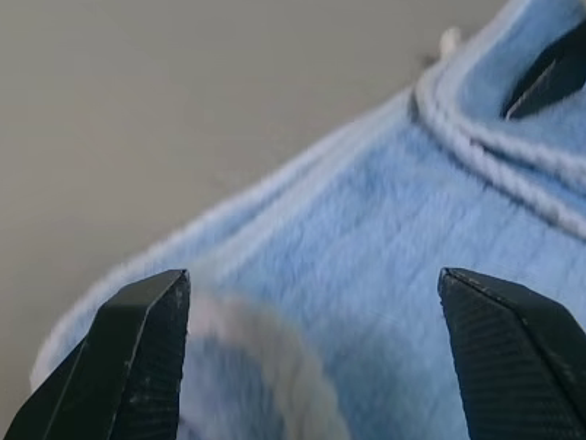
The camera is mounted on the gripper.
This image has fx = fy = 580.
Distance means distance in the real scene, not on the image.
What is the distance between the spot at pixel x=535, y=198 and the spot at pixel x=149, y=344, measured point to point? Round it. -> 6 inches.
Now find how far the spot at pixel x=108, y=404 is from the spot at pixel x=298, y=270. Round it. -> 4 inches.
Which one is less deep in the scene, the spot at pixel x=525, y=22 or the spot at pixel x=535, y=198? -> The spot at pixel x=535, y=198.
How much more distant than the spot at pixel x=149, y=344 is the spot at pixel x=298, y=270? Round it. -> 4 inches.
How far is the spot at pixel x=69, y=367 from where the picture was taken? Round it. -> 3 inches.
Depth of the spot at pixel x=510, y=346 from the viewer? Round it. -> 3 inches.
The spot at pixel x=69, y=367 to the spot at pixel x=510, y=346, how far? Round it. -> 2 inches.
